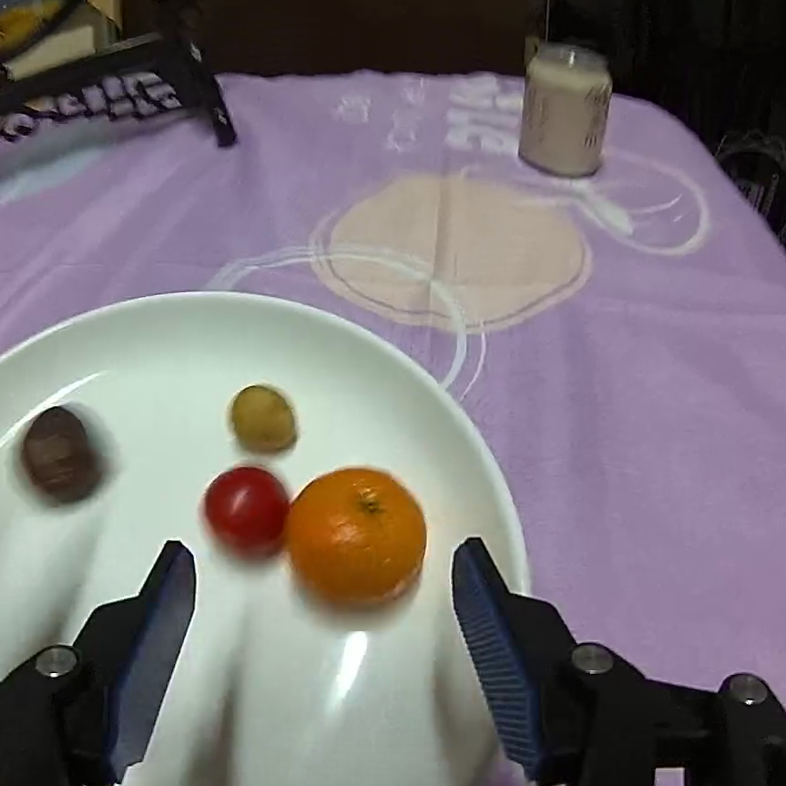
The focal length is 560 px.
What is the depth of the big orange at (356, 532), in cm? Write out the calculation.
Physical span ≈ 4.4 cm
Edge pixels: (356, 468), (356, 607)
Span in the image = 607 - 468 = 139 px
Depth = focal length × physical span / span in the image = 560 × 4.4 / 139 = 17.7 cm
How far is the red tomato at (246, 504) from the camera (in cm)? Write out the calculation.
Physical span ≈ 3.0 cm
Edge pixels: (246, 466), (246, 556)
Span in the image = 556 - 466 = 90 px
Depth = focal length × physical span / span in the image = 560 × 3.0 / 90 = 18.7 cm
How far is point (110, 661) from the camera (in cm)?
7.8
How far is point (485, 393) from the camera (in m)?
0.241
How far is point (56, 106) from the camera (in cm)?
42.3
